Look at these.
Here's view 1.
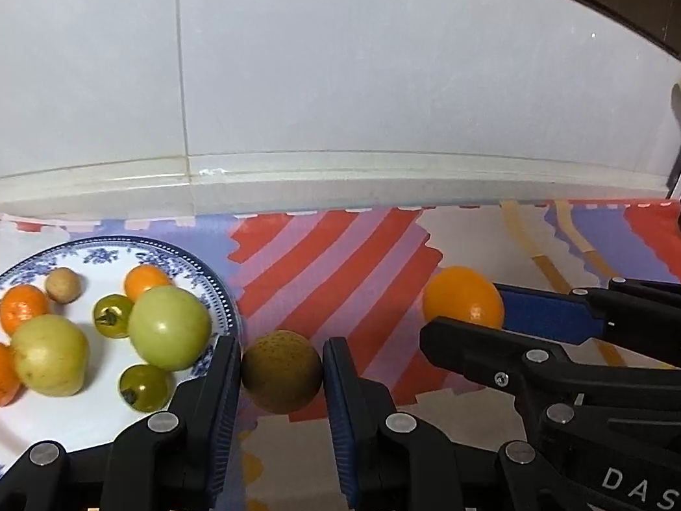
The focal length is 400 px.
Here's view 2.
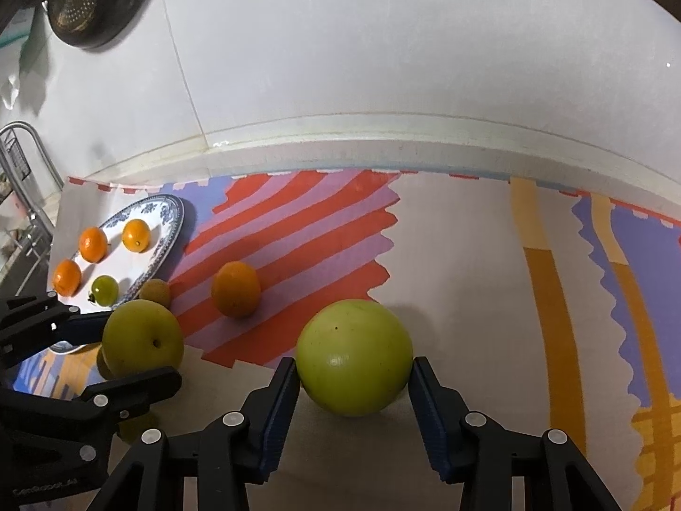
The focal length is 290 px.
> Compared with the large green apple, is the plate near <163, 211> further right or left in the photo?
Left.
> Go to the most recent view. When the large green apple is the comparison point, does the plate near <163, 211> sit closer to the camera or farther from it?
Farther.
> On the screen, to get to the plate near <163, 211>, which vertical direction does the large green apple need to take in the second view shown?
Up.
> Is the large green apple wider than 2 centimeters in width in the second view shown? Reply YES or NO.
YES.
